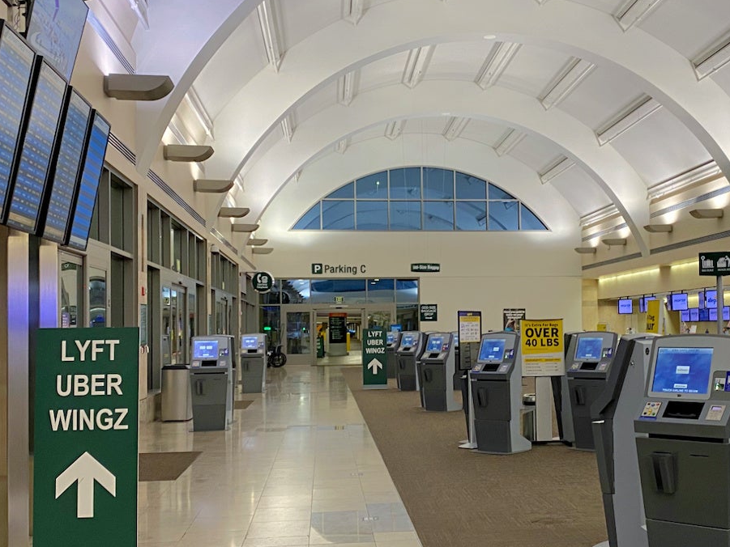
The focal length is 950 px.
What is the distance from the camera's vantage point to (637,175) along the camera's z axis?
26.7 metres

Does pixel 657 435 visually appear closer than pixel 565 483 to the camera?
Yes

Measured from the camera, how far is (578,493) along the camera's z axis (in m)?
7.60

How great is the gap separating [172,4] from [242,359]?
10405 millimetres

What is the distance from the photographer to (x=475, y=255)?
33.3 m

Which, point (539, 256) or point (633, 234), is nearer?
point (633, 234)

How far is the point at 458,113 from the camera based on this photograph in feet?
83.6

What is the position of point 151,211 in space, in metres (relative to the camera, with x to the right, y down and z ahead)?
(-3.11, -0.91, 14.42)

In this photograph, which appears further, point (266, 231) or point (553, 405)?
point (266, 231)

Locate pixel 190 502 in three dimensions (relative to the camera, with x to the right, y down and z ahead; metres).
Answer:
(-1.34, 1.78, 7.59)

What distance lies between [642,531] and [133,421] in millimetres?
2928

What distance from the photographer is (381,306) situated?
33.5m

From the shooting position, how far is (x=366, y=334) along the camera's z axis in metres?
20.7

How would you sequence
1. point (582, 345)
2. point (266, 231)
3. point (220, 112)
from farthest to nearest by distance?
1. point (266, 231)
2. point (220, 112)
3. point (582, 345)

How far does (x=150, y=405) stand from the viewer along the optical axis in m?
14.5

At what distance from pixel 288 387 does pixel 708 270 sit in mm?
13349

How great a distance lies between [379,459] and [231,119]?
1040 centimetres

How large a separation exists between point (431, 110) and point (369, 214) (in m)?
8.28

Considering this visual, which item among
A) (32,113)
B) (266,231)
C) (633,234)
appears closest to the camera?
(32,113)

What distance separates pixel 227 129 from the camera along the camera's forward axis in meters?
18.6

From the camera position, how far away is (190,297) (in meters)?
18.5

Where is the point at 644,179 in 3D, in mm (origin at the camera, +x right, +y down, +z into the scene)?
(7990, -2704, 26657)

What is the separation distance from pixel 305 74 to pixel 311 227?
1525 cm
